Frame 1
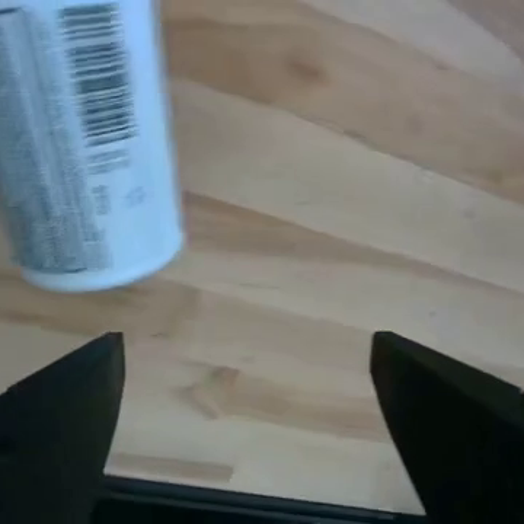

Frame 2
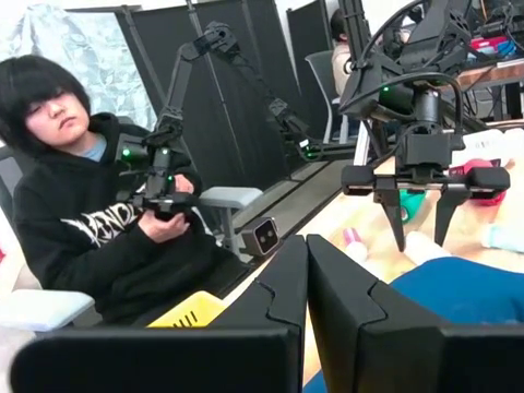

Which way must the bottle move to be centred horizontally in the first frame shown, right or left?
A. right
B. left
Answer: A
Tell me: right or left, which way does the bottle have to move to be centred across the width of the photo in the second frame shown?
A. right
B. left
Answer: B
